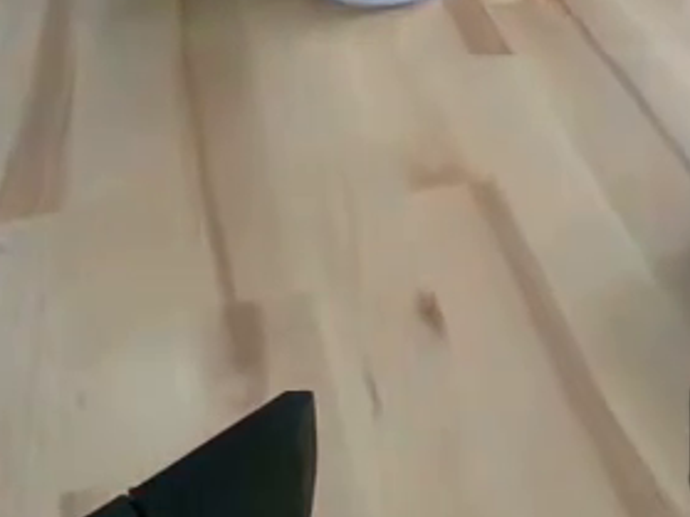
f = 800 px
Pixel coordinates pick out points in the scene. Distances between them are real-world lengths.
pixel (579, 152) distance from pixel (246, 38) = 18.5 centimeters
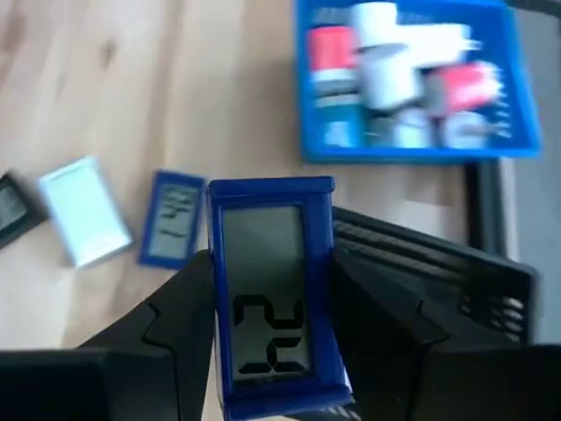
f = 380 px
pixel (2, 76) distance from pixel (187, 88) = 12.6 centimeters
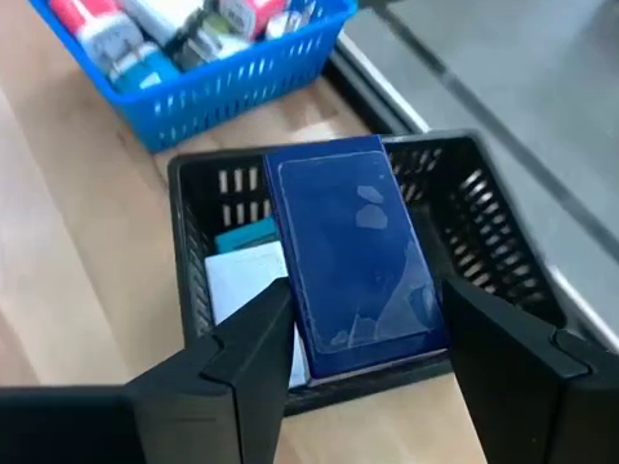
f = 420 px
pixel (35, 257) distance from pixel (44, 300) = 2.4 centimeters
